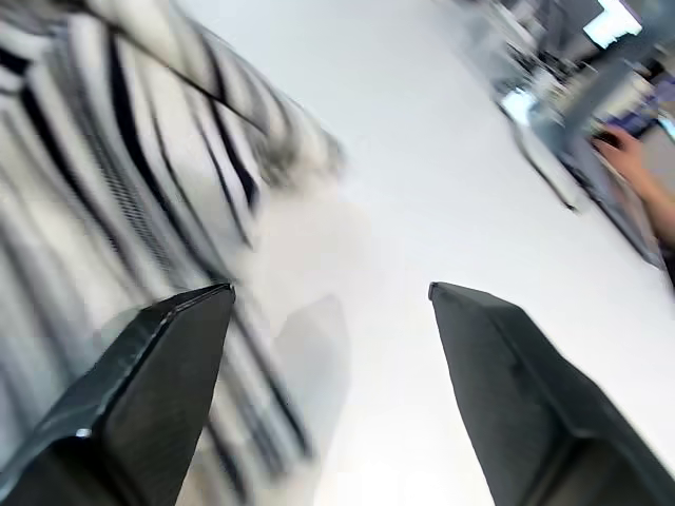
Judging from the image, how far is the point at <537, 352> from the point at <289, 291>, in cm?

8.5 cm

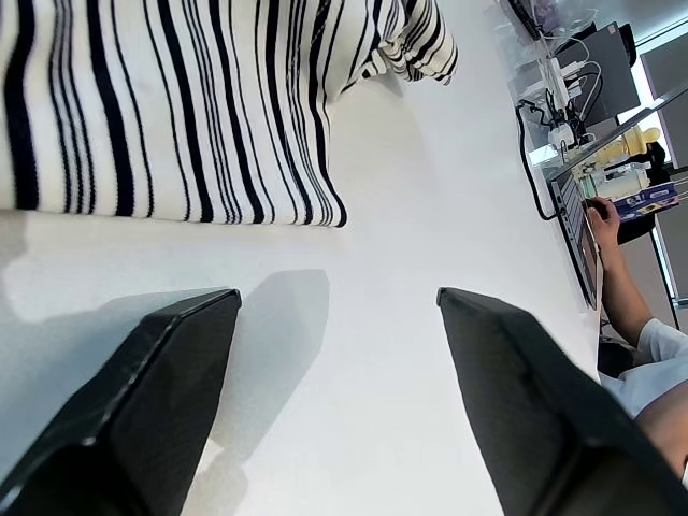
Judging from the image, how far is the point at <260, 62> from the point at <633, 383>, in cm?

110.5 cm

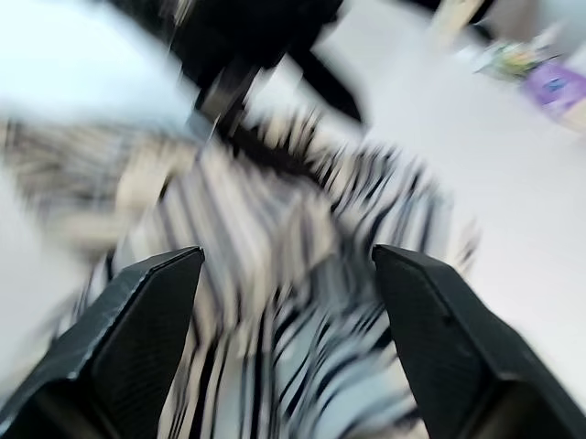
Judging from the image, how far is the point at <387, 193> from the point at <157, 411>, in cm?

19.1 cm

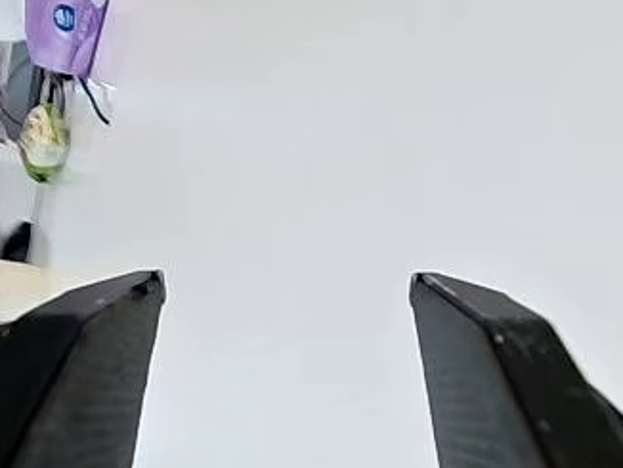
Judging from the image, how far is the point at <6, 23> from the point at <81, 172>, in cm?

18.5 cm

